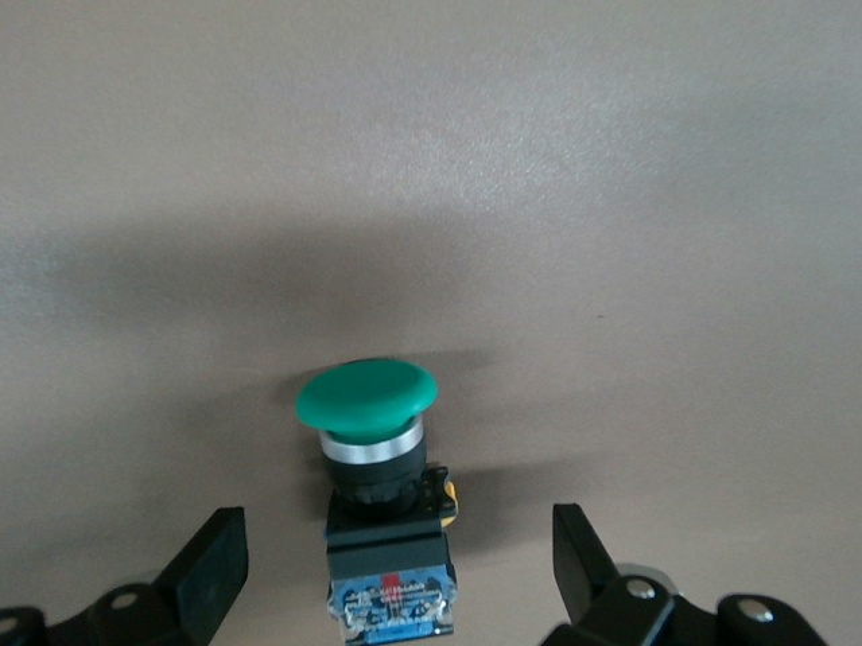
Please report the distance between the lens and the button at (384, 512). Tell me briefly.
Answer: Looks like 15 centimetres.
